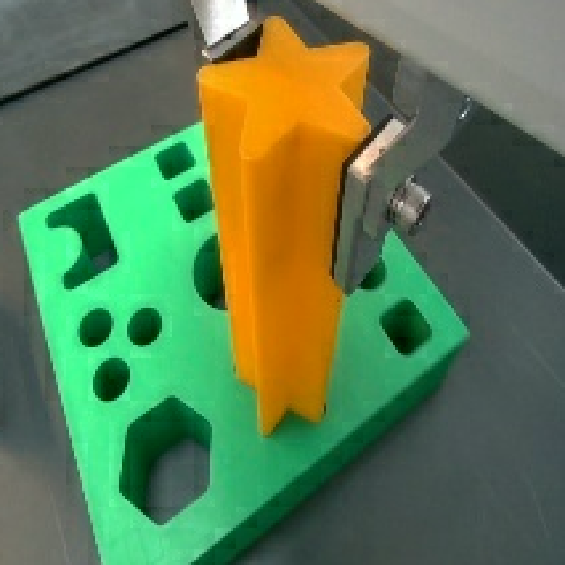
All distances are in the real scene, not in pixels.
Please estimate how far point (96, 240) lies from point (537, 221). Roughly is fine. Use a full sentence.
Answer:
Measured point to point, point (96, 240) and point (537, 221) are 361 mm apart.
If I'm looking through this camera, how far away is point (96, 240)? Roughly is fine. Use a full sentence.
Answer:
Measured from the camera, point (96, 240) is 338 mm away.
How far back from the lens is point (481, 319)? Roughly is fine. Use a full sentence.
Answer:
Point (481, 319) lies at roughly 324 mm from the camera.
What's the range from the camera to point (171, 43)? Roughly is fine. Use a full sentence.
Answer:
From the viewpoint of this photo, point (171, 43) is 486 mm away.
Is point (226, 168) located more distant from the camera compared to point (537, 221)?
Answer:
No.
